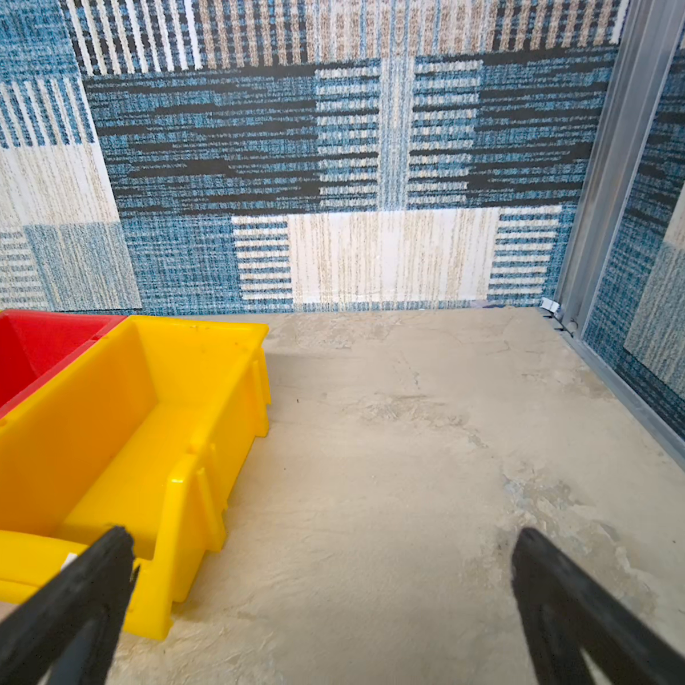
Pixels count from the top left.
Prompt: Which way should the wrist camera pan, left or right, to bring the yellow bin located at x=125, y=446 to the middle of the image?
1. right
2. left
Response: 2

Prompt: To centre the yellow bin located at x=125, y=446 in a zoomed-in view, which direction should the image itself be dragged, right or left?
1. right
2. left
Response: 1

